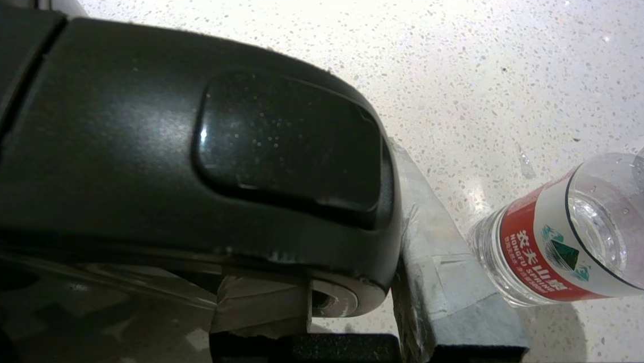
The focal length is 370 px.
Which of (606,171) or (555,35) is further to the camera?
(555,35)

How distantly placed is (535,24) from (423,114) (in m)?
0.16

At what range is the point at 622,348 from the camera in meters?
0.24

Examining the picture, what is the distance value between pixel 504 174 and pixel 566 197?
12.6cm

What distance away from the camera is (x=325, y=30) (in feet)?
1.06

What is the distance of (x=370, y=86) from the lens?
1.005 ft

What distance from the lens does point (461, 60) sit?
0.32 metres

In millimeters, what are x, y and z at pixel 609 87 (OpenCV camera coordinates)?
(254, -83, 324)

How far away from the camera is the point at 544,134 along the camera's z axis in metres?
0.30

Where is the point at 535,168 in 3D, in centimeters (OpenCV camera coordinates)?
(16.9, -1.0, 29.1)

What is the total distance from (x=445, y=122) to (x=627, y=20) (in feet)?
0.75

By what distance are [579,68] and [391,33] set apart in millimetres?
171

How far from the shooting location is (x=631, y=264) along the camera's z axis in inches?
5.67

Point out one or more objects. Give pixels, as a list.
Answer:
- water bottle (567,240)

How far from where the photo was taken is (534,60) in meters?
0.33

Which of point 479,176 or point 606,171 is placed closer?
point 606,171

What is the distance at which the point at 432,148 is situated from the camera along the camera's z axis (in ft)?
0.95
